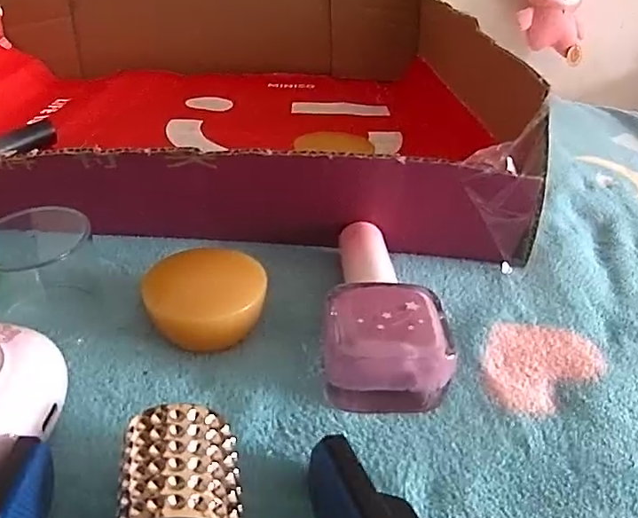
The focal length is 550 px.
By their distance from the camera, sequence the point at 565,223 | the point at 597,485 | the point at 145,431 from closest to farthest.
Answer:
the point at 145,431 → the point at 597,485 → the point at 565,223

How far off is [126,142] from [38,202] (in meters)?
0.100

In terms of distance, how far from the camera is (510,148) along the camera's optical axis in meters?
0.173

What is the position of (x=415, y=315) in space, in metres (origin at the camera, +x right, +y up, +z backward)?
(0.027, -0.015, -0.148)

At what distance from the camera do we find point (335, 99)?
37.3cm

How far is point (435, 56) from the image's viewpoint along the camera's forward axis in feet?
1.135

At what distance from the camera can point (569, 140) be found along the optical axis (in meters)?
0.368

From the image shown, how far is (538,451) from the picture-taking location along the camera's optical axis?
0.132 meters

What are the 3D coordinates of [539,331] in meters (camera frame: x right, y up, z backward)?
(0.077, -0.023, -0.176)

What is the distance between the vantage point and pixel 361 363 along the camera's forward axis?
5.37 inches

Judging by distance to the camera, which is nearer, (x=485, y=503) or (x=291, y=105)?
(x=485, y=503)

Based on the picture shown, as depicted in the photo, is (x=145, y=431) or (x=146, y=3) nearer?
(x=145, y=431)

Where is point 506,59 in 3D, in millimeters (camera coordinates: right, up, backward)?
(82, 83, -209)

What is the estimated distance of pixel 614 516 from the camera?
11.3cm

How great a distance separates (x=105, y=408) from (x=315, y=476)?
62mm

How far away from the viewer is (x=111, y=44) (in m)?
0.403

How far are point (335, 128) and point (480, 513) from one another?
252mm

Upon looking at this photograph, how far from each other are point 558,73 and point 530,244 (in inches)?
47.27

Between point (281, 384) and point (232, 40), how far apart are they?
13.20 inches

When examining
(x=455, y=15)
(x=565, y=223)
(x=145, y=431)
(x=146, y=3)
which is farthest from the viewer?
(x=146, y=3)

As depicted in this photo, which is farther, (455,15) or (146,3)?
(146,3)

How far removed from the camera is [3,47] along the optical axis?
1.250ft

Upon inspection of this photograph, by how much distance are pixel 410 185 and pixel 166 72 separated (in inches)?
12.01
